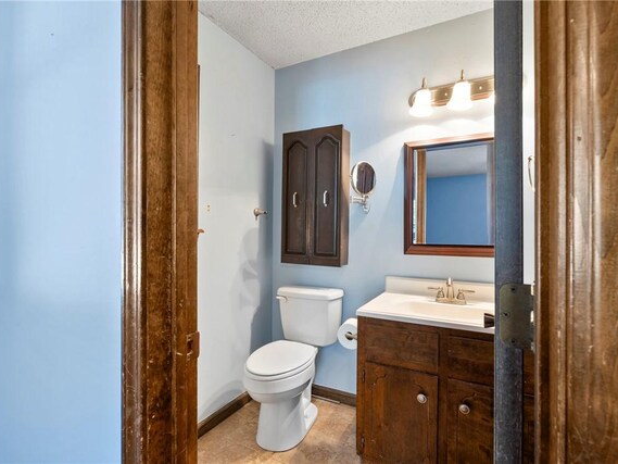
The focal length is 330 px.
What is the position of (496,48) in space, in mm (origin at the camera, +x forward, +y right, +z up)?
(525, 300, 293)

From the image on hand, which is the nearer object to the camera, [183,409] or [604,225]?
[604,225]

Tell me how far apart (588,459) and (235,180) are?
2101mm

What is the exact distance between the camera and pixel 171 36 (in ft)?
2.19

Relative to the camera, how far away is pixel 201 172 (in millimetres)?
1923

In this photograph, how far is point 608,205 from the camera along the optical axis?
0.35m

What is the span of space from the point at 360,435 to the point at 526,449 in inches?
32.0

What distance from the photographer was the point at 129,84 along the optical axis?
63 cm

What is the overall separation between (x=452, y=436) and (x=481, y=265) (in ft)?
2.90

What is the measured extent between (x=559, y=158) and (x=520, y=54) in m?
0.23

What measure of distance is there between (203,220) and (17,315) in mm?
1147

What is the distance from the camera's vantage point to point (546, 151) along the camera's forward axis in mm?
398

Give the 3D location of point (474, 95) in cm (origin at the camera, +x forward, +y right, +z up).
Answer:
(185, 93, 77)

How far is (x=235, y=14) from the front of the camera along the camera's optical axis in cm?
193

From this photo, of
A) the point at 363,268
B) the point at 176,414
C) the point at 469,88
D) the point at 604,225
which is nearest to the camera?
the point at 604,225

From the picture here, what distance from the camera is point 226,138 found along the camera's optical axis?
2.13 m

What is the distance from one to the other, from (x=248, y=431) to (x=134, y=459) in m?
1.60

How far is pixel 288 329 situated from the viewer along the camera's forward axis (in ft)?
7.35

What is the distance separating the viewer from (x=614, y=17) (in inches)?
13.7

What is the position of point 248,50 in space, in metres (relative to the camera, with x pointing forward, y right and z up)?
(2.30, -0.42, 1.25)

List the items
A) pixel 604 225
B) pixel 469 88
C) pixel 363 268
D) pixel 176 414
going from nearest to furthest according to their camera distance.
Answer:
pixel 604 225, pixel 176 414, pixel 469 88, pixel 363 268

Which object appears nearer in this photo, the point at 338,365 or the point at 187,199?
the point at 187,199
